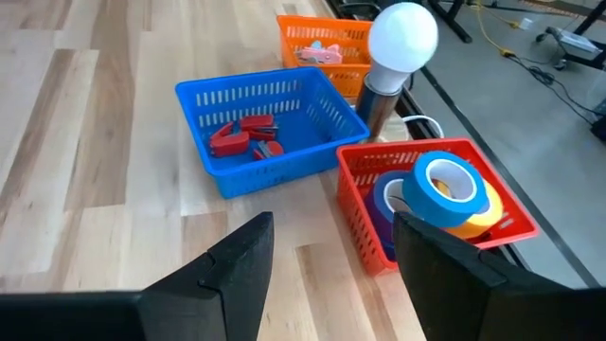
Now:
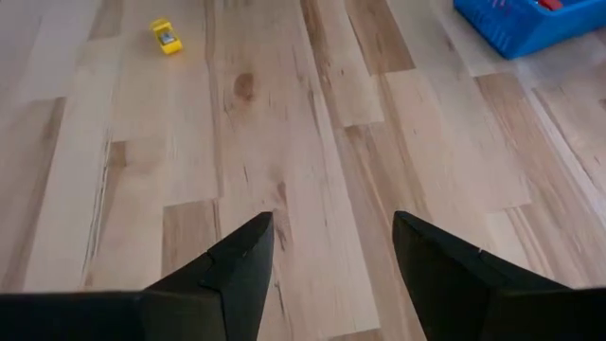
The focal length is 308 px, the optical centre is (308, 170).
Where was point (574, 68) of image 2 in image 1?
[287, 210]
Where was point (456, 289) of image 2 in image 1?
on the gripper
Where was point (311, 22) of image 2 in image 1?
[30, 140]
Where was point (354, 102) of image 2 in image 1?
[23, 245]
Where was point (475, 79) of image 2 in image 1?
[184, 218]
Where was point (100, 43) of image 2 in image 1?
out of view
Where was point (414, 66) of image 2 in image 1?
[123, 201]
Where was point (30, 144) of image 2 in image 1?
out of view
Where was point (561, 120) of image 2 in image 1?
hidden
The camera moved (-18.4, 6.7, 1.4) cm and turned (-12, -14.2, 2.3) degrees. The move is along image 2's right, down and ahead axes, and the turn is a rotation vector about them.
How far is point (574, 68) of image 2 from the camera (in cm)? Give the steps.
Match in image 1: (287, 210)
Lens distortion: small
With the camera's turn undone = (287, 210) rotated by (12, 14.2, -2.3) degrees = (364, 144)
Disparity in x = 364 - 574 = -210 px
Pixels from centre = 364 - 308 = 56 px
Depth = (focal length * move right - pixels from centre * move ahead) / disparity = (308 * (-18.4) - 56 * 1.4) / (-210) = (-5667.2 - 78.4) / (-210) = -5745.6 / (-210) = 27.4 cm
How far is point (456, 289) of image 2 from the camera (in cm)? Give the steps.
Match in image 1: it moves with the camera, so can't triangulate
Depth by eye: about 6.9 cm
